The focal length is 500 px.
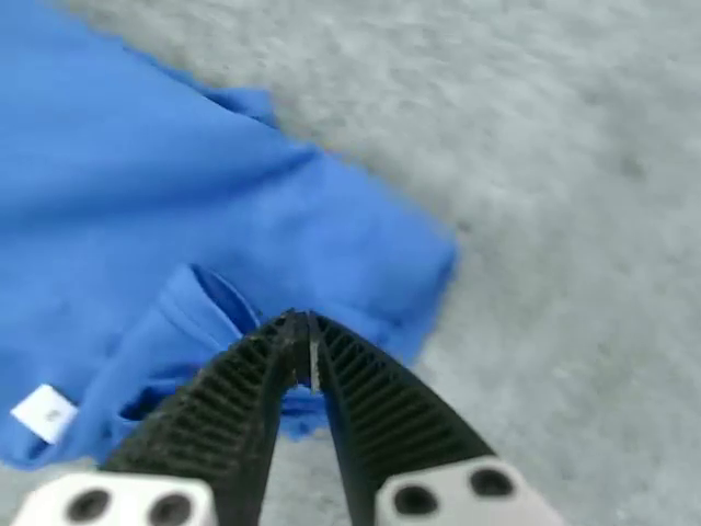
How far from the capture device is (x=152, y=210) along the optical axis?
7.50 inches

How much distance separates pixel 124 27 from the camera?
180mm

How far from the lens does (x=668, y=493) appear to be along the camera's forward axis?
236 millimetres

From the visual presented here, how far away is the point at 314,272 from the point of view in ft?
0.653

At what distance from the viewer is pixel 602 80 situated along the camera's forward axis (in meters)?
0.196

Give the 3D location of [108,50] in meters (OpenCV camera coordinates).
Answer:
(-0.085, -0.074, 0.180)

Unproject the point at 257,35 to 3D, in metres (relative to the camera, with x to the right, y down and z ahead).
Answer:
(-0.032, -0.081, 0.183)

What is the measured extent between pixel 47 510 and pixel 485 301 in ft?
0.564

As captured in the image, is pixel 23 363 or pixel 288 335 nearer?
pixel 288 335

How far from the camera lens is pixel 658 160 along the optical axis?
202 mm

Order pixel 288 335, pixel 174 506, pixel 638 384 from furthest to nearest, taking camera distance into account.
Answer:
pixel 638 384, pixel 288 335, pixel 174 506

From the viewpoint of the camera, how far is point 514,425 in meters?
0.221

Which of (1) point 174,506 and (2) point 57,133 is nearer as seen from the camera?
(1) point 174,506

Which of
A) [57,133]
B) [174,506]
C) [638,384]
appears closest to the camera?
[174,506]

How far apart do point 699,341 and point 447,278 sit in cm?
11.9

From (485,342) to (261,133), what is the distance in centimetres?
12.6

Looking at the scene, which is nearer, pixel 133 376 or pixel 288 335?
pixel 288 335

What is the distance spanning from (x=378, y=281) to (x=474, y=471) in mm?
124

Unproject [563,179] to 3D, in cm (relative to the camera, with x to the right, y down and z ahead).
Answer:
(8.8, -3.1, 20.1)

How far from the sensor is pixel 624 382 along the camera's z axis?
221 millimetres

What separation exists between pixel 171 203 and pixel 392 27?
0.350 ft

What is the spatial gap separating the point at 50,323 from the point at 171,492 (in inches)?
5.80

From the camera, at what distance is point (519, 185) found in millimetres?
200
